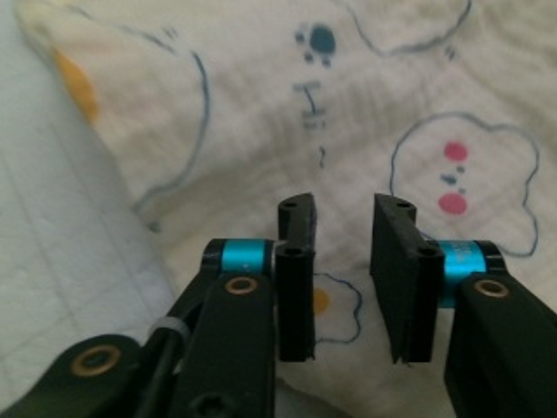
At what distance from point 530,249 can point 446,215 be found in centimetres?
2.3

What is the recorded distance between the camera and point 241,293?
0.069 metres

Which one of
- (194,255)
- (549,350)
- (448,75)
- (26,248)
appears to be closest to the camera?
(549,350)

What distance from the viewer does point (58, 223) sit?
12.9 centimetres

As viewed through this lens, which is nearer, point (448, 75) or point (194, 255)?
point (194, 255)

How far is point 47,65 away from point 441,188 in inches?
6.41

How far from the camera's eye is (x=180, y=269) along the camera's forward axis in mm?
106

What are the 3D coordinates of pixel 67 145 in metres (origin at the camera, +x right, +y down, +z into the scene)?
(-0.077, -0.023, 0.143)

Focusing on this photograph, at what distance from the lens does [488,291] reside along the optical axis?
6.9 centimetres

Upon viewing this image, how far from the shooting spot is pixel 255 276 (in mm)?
74

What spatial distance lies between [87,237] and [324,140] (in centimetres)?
8.2

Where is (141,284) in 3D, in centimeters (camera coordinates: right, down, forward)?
(-4.1, 2.3, 11.7)

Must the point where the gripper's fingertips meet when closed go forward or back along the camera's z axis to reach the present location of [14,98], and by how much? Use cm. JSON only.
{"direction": "forward", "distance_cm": 4.4}

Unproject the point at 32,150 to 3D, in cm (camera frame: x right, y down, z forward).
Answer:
(-8.9, -2.1, 14.4)

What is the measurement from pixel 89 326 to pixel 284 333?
66 mm

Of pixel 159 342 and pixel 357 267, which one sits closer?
pixel 159 342

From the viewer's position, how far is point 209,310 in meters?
0.065

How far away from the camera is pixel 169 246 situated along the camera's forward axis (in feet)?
0.337

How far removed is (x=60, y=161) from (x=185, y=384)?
0.118 meters

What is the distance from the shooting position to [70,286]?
11.9 centimetres

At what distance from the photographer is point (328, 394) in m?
0.086

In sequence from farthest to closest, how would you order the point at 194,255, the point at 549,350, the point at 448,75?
the point at 448,75 > the point at 194,255 > the point at 549,350

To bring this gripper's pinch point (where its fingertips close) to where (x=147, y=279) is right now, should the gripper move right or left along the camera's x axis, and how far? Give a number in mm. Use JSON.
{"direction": "left", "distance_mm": 58}

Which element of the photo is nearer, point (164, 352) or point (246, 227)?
point (164, 352)

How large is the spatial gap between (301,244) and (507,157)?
8.6 cm

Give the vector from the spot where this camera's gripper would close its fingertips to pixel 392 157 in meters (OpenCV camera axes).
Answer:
(0.020, -0.024, 0.010)

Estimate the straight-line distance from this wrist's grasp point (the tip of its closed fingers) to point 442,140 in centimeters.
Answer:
5.2
